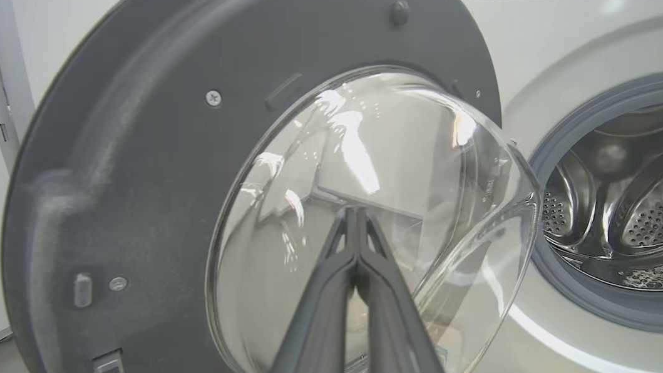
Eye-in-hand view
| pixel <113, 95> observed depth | 10.3 cm |
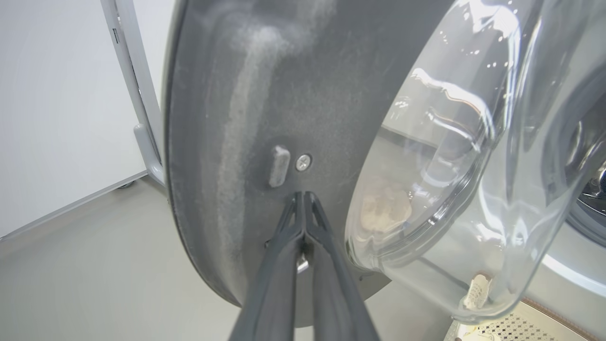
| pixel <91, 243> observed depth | 64.0 cm |
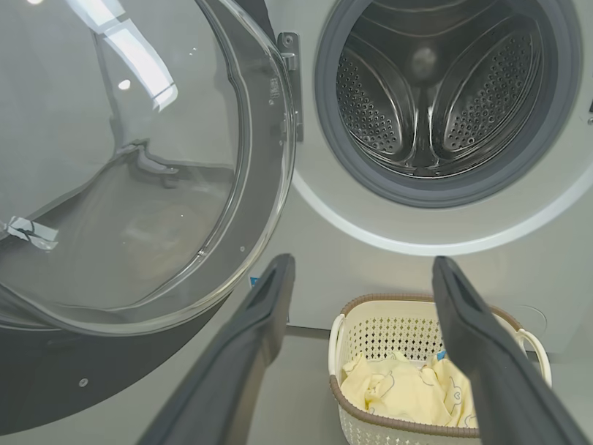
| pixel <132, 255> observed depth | 33.7 cm |
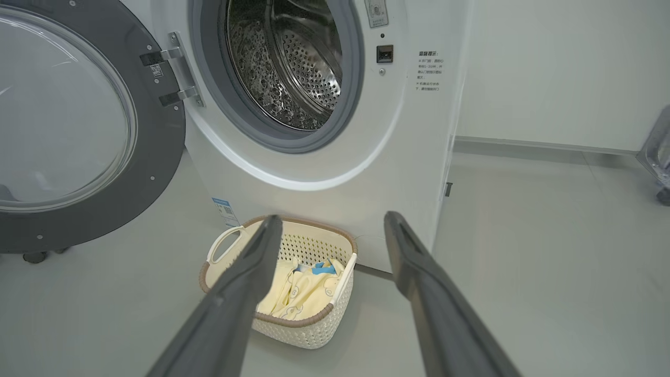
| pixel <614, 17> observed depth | 62.7 cm |
